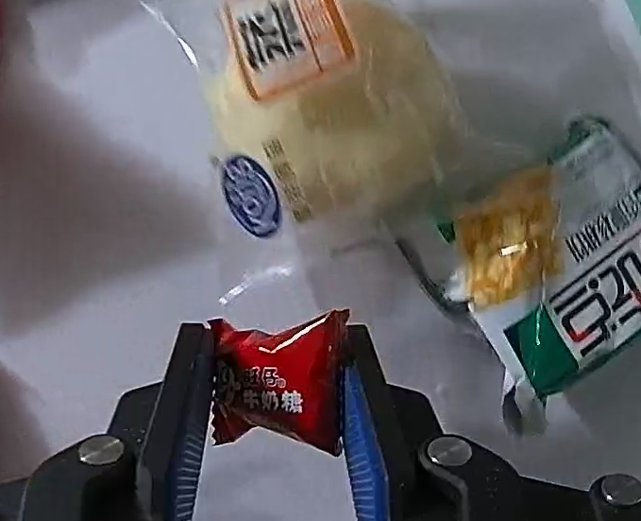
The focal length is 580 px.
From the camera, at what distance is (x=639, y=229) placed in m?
0.129

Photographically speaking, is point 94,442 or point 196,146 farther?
point 196,146

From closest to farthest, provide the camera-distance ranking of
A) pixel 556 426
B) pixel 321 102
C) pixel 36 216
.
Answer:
pixel 321 102, pixel 556 426, pixel 36 216

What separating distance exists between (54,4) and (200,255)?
0.110 meters

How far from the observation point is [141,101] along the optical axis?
0.172 m

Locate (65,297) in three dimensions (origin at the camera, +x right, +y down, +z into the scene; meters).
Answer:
(-0.079, 0.013, 0.169)

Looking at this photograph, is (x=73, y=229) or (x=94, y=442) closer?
(x=94, y=442)

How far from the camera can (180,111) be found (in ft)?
0.560

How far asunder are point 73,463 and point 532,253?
10.4 cm

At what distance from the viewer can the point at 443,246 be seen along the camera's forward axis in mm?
137

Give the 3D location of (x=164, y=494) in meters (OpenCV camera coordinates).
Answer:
(-0.021, 0.033, 0.074)

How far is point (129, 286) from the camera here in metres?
0.167

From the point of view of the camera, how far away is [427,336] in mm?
158

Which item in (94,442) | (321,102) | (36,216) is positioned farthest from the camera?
(36,216)

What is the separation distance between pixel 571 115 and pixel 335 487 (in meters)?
0.127

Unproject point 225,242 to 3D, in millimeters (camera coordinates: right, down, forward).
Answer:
(-27, -5, 166)

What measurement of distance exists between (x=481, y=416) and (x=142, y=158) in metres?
0.126

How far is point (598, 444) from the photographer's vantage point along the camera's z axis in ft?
0.490

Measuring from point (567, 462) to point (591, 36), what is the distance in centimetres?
12.8

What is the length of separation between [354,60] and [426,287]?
6.7 cm

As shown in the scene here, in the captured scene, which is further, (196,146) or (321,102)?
(196,146)

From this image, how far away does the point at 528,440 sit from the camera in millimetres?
152

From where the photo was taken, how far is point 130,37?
0.575 feet
